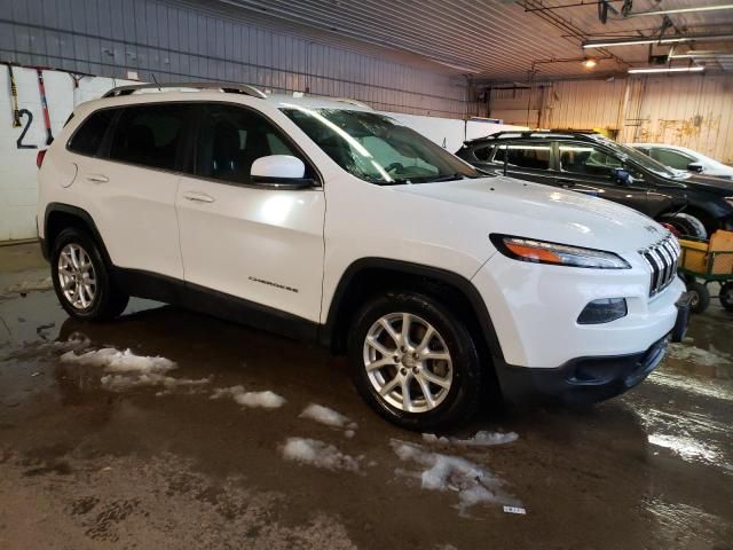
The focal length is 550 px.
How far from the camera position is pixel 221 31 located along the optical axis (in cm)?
1130

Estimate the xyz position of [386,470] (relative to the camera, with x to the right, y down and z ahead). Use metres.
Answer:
(0.09, 0.91, 2.57)

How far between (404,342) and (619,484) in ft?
3.90

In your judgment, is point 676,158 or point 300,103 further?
point 676,158

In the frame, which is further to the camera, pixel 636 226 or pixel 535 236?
pixel 636 226

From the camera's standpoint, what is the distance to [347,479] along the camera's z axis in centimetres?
250

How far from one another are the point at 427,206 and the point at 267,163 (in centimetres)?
86

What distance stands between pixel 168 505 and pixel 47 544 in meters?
0.44

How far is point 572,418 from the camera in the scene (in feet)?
10.3

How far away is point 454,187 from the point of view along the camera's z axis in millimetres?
3053

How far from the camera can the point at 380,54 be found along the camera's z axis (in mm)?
14750

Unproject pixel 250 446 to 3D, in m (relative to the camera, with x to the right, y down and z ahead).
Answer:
(-0.58, 0.85, 2.74)

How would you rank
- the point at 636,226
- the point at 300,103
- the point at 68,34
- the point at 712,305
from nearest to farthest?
the point at 636,226
the point at 300,103
the point at 712,305
the point at 68,34

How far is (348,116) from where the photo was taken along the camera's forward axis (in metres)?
3.56

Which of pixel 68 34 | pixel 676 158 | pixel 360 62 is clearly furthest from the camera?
pixel 360 62

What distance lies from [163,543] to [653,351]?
2331 mm

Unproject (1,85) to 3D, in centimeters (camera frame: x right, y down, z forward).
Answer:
(-486, -253, 736)

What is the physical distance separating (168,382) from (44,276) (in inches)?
138

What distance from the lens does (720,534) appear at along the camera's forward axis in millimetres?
2248

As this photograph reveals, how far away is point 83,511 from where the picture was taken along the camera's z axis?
2244mm

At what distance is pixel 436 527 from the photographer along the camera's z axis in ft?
7.26

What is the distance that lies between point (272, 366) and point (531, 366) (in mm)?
1874

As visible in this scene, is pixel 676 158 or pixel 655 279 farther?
pixel 676 158
